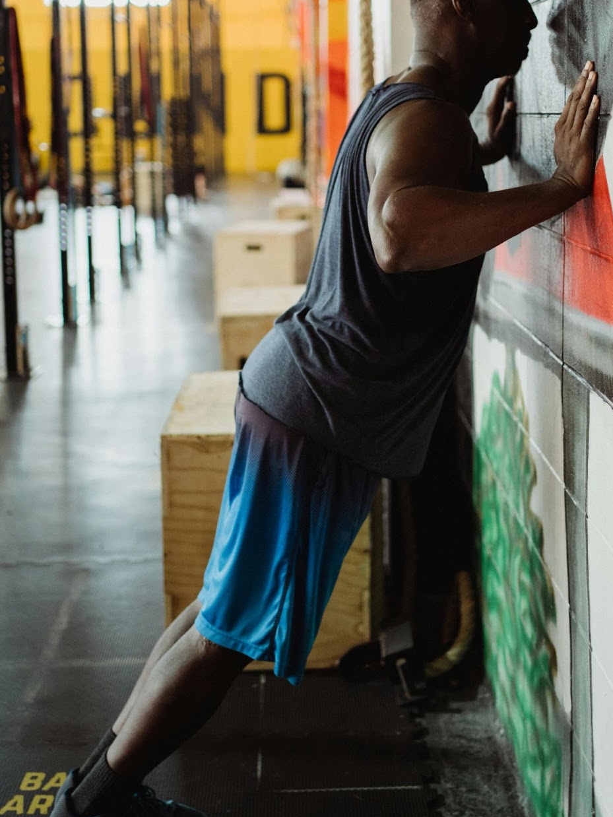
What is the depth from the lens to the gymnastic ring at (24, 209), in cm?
518.8
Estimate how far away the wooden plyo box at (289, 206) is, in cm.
739.5
